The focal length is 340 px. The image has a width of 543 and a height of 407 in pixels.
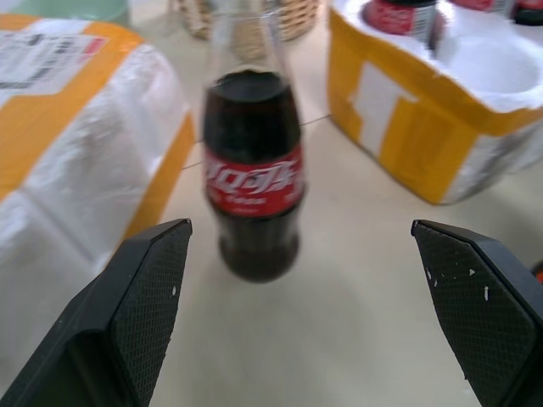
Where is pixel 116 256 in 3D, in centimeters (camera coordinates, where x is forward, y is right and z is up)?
(7.2, -3.4, -1.1)

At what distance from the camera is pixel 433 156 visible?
228mm

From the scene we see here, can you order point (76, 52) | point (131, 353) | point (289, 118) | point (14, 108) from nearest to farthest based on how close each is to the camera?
point (131, 353) < point (289, 118) < point (14, 108) < point (76, 52)

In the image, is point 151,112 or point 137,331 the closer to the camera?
point 137,331

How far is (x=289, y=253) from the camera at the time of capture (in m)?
0.23

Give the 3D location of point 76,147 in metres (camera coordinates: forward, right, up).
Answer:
(0.171, -0.101, 0.030)

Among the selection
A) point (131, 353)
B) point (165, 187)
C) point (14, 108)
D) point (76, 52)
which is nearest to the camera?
point (131, 353)

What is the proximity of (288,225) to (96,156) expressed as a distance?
113mm

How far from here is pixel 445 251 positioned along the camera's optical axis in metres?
0.09

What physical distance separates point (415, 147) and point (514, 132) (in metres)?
0.06

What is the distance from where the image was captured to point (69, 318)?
2.33 inches

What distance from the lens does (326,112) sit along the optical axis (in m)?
0.34

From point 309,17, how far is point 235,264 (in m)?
0.34

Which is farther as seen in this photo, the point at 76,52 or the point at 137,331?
the point at 76,52

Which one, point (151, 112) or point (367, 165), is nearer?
point (151, 112)

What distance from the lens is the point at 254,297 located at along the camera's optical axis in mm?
215

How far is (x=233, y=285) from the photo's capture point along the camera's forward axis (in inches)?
8.67

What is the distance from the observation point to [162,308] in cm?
7.8

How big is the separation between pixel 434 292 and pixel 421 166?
17.3 centimetres

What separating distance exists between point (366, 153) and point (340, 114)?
0.139 feet

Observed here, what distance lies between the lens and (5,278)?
0.469 feet

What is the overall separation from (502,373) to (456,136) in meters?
0.17

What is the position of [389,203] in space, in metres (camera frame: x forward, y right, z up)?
(0.261, 0.091, 0.001)
